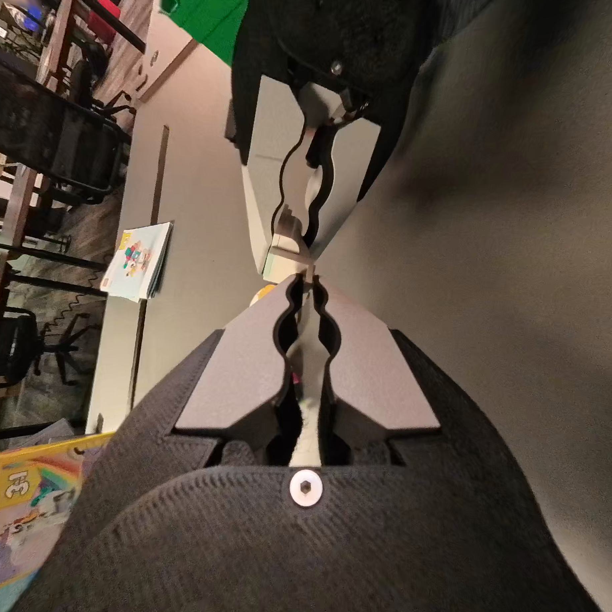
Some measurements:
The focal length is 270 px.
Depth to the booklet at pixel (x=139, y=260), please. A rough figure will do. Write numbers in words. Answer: Forty-five centimetres
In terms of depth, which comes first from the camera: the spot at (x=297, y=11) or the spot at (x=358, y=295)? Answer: The spot at (x=297, y=11)
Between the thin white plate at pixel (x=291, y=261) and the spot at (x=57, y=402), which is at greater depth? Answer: The spot at (x=57, y=402)
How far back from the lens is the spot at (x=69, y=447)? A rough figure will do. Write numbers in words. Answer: Thirty centimetres
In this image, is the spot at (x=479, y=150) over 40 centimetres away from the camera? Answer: No
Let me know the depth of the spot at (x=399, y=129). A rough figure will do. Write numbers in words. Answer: Fifteen centimetres
